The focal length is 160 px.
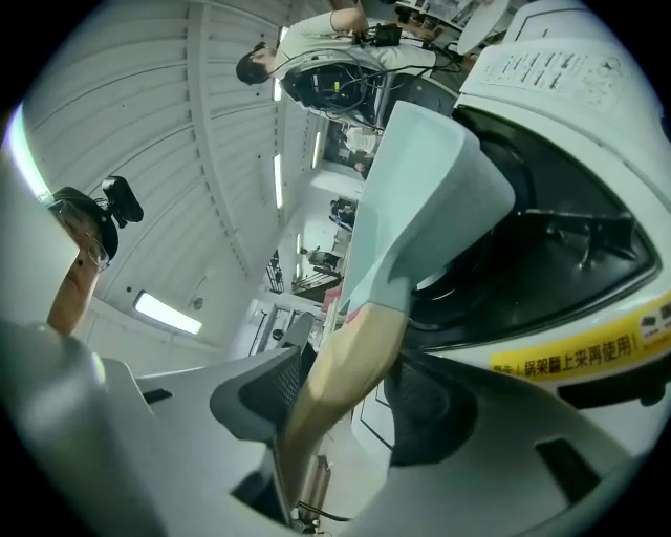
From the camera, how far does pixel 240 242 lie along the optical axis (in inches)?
113.86

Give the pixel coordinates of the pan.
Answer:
(414,199)

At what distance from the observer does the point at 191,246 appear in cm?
189.0

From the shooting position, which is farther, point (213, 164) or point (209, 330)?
point (209, 330)

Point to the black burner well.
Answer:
(556,241)

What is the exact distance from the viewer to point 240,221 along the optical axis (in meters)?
3.005

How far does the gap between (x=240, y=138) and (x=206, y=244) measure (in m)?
1.925

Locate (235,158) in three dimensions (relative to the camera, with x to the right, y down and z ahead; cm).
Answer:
(-177.2, -189.4, 215.0)

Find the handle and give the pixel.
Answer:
(341, 378)

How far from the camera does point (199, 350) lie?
7.875 feet

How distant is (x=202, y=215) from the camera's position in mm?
1946

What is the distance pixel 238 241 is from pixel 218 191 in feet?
3.670

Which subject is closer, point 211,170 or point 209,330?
point 211,170

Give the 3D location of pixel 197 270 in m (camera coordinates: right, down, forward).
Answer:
(-2.335, 0.037, 2.144)

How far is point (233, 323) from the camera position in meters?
3.474

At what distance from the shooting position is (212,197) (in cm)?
200.7

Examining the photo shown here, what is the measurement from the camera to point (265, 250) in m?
4.463

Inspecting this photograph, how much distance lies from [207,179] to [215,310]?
8.443ft

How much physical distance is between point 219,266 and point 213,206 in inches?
47.79
